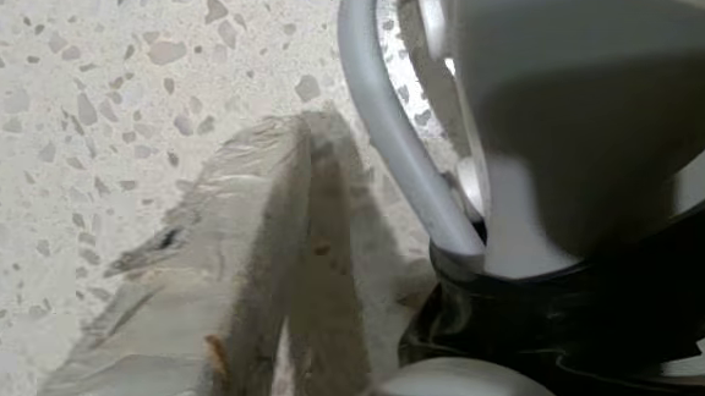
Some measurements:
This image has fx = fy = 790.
dist the surface at <381, 303> to the surface at <64, 330>	2.2 inches
distance the surface at <163, 174> to the surface at <89, 15>	1.2 inches
depth reading for the surface at <131, 164>	5.5 inches
the surface at <381, 303> depth	5.3 inches
3D distance between the surface at <131, 164> and the surface at <324, 177>	1.3 inches
the surface at <80, 241> range from camera	5.6 inches
estimated depth of the surface at <324, 177>	5.3 inches
